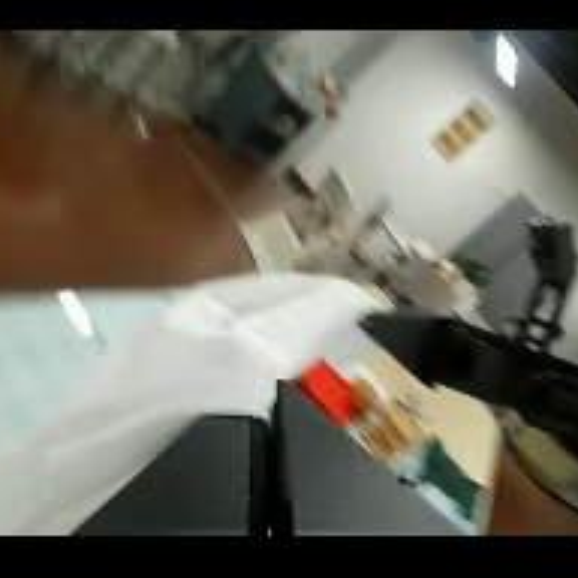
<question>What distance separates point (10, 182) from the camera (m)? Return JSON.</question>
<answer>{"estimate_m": 2.507}</answer>
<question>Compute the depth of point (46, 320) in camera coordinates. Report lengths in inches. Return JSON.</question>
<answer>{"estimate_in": 39.4}</answer>
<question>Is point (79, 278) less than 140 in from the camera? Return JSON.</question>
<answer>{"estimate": true}</answer>
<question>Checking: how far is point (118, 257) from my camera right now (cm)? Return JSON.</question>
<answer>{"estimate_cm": 280.7}</answer>
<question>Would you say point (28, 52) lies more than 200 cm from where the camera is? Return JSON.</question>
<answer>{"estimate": true}</answer>
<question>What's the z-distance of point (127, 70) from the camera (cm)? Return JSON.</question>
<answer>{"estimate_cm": 381.6}</answer>
